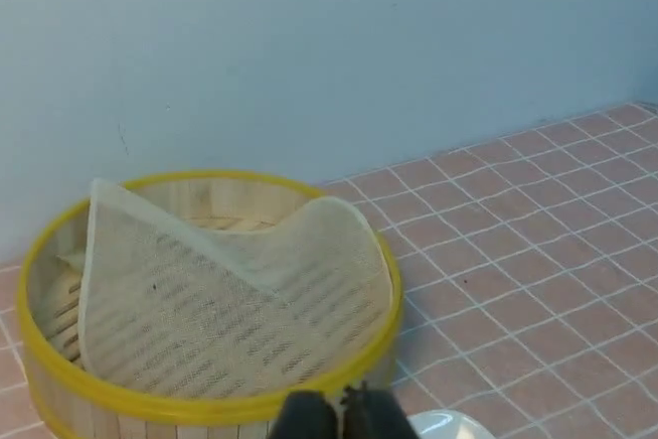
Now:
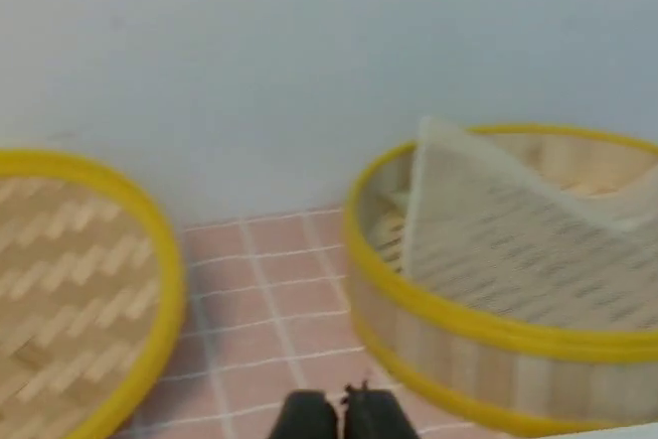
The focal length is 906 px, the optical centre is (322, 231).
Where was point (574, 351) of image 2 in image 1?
[224, 419]
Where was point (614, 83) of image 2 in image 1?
[262, 124]
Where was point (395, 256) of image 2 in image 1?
[72, 321]
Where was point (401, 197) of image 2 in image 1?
[77, 258]
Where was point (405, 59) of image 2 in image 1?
[62, 125]
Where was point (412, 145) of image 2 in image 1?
[84, 205]
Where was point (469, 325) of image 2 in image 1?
[132, 407]
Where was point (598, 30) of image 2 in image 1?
[241, 82]
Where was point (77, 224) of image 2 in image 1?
out of view
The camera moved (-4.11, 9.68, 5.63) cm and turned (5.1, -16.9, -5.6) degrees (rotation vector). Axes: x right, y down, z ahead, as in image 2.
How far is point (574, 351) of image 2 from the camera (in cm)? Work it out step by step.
Match in image 1: (224, 419)
Lens distortion: small
With the camera's turn undone = (224, 419) rotated by (-5.1, 16.9, 5.6) degrees = (471, 510)
Disparity in y = 510 − 351 = 159 px
Pixels from centre = 510 − 231 = 279 px
Depth = (focal length × move down − pixels from centre × move ahead) / disparity = (906 × 9.68 − 279 × 5.63) / 159 = (8770.08 − 1570.77) / 159 = 7199.31 / 159 = 45.3 cm
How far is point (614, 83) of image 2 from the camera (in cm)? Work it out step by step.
Match in image 1: (262, 124)
Lens distortion: small
With the camera's turn undone = (262, 124) rotated by (-5.1, 16.9, 5.6) degrees = (539, 212)
Disparity in y = 212 − 83 = 129 px
Pixels from centre = 212 − 231 = -19 px
Depth = (focal length × move down − pixels from centre × move ahead) / disparity = (906 × 9.68 − (-19) × 5.63) / 129 = (8770.08 − (-106.97)) / 129 = 8877.05 / 129 = 68.8 cm
